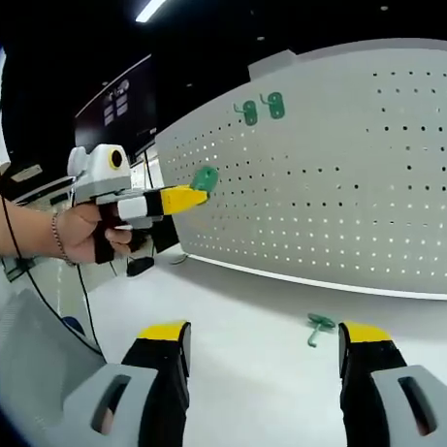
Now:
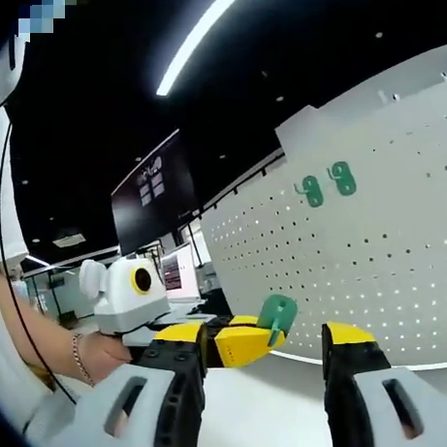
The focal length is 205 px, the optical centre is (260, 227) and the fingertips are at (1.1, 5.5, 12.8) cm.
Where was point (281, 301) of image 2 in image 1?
[208, 171]
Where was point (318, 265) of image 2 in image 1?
[246, 174]
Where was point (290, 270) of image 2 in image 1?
[223, 177]
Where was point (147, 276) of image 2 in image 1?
[120, 157]
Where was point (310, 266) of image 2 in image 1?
[240, 174]
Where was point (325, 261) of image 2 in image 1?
[252, 171]
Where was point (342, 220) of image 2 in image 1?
[272, 138]
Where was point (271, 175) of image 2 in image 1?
[220, 97]
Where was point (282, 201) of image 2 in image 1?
[225, 119]
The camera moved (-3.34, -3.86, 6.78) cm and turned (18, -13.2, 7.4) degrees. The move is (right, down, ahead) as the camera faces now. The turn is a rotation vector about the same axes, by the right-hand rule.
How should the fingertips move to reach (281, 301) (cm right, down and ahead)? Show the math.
Match in image 1: (208, 171)
Lens distortion: too large to triangulate
Estimated depth ~ 14.0 cm
Right of the camera ~ 1.5 cm
Down from the camera ~ 5.3 cm
Offset = (right, down, depth) - fingertips = (1.5, 5.3, 14.0) - (1.1, 5.5, 12.8) = (0.4, -0.2, 1.2) cm
Between the fingers? maybe
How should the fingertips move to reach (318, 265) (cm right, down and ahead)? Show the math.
Match in image 1: (246, 174)
Lens distortion: too large to triangulate
Estimated depth ~ 29.9 cm
Right of the camera ~ 8.7 cm
Down from the camera ~ 5.7 cm
Offset = (right, down, depth) - fingertips = (8.7, 5.7, 29.9) - (1.1, 5.5, 12.8) = (7.6, 0.2, 17.1) cm
Between the fingers? no
